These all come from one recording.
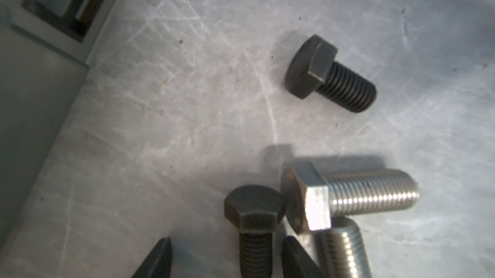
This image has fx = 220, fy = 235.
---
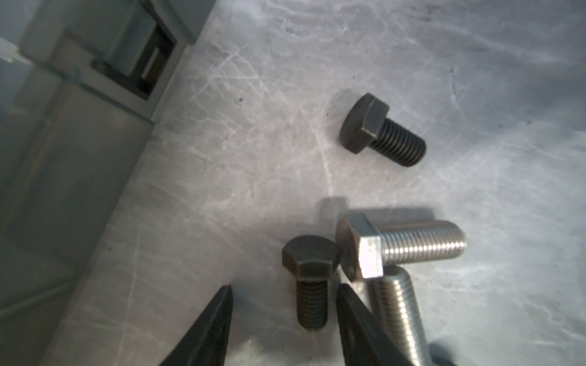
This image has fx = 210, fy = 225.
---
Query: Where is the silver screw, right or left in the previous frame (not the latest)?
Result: Right.
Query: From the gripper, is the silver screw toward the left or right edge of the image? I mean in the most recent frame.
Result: Right.
